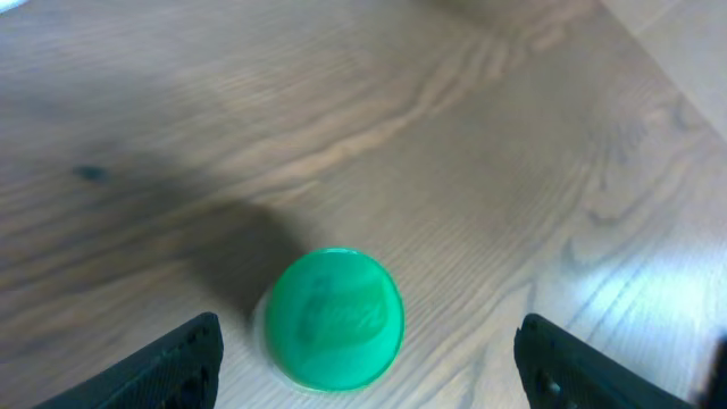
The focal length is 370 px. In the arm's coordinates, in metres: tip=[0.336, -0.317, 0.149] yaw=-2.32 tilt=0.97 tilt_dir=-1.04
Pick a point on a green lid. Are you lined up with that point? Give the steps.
Green lid: pixel (334, 312)
Going straight down, the gripper lands at: (297, 353)
Offset right in the picture ≈ 0.016 m
Offset up in the picture ≈ 0.018 m
Picture right, in the arm's axes = (cos(yaw), sin(yaw)) = (cos(-2.32), sin(-2.32)) = (-0.681, -0.732)
Picture up, in the arm's axes = (-sin(yaw), cos(yaw)) = (0.732, -0.681)
Move = offset right × picture right + offset up × picture up = 0.016 × (-0.681, -0.732) + 0.018 × (0.732, -0.681) = (0.002, -0.024) m
Target = tip + move = (0.336, -0.317) + (0.002, -0.024) = (0.338, -0.341) m
Distance to move = √(0.002² + (-0.024)²) = 0.024 m
Lined up (within 0.02 m)? 0.024 ≥ 0.02, so no
